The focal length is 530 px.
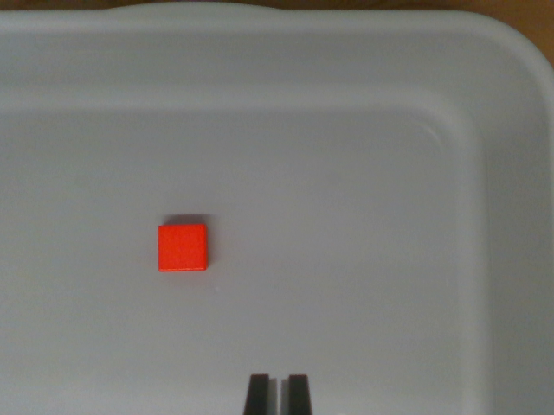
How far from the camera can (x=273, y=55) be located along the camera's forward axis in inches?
18.59

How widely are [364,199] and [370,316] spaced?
0.117 m

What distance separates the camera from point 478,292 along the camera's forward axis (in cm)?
52.4

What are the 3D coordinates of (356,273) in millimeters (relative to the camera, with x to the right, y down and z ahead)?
(75, 60, 525)

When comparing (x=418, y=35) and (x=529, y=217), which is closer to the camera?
(x=418, y=35)

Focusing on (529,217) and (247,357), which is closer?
(529,217)

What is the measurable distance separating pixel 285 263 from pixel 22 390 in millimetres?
275

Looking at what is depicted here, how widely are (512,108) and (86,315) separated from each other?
0.431m

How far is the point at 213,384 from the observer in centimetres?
51.3

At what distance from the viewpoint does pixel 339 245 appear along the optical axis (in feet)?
1.725

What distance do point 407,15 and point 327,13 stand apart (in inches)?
2.41

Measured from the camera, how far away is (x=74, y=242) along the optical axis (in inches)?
20.23

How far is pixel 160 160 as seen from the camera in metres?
0.521

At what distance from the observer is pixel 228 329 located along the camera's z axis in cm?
51.7

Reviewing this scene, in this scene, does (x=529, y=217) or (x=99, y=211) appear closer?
(x=529, y=217)

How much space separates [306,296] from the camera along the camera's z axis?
0.522 metres

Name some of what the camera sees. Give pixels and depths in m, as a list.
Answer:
- white tray (485, 104): 0.486 m

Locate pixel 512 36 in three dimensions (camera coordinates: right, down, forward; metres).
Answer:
(0.180, -0.137, 0.414)
